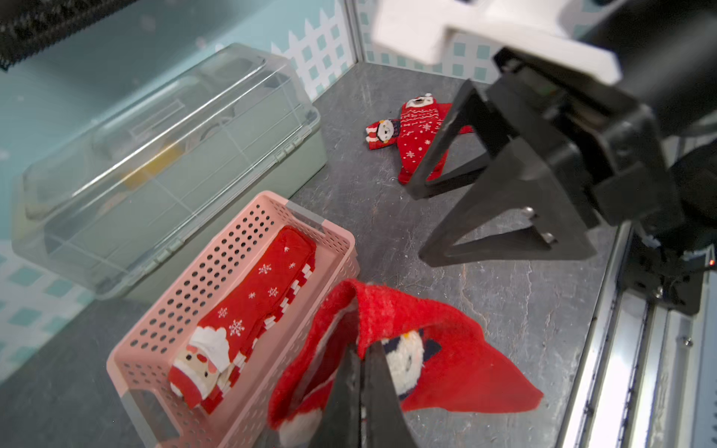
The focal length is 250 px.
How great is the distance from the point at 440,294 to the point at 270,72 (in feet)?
1.33

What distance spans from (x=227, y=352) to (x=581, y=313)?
0.46 meters

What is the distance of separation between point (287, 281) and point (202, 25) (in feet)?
1.68

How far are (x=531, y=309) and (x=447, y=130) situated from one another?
285 mm

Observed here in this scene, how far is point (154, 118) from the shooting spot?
371mm

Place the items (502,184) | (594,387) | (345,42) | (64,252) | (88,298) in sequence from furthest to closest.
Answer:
(345,42)
(88,298)
(64,252)
(594,387)
(502,184)

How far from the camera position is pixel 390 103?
0.65 metres

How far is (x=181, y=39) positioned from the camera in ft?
1.59

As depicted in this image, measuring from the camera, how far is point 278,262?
41.0 cm

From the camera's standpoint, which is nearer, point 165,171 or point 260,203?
point 165,171

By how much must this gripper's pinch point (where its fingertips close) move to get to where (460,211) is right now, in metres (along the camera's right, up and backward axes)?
(0.049, 0.053, -0.031)

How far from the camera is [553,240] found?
4.60 inches

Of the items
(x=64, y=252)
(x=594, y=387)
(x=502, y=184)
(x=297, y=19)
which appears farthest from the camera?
(x=297, y=19)

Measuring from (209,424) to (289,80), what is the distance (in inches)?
18.85

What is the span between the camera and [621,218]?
9.3 centimetres

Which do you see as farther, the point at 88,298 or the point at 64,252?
the point at 88,298

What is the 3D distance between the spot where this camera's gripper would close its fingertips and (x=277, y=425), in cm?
4.6

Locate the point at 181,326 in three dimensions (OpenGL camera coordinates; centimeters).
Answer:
(-27.7, -15.7, -38.3)

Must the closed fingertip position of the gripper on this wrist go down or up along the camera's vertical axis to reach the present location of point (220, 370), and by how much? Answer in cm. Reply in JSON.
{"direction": "down", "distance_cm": 13.6}

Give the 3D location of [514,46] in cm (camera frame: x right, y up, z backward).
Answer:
(5.2, 5.4, -8.5)

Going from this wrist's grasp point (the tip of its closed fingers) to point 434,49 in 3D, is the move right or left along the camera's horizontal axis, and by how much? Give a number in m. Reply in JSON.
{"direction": "right", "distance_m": 0.026}

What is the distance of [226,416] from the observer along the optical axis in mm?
328

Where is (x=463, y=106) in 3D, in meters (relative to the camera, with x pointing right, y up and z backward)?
(0.063, 0.065, -0.157)

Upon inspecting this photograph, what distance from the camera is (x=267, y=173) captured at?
0.43m

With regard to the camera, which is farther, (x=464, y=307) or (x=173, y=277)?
(x=173, y=277)

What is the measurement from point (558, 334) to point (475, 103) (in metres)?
0.30

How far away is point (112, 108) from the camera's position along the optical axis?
44.2cm
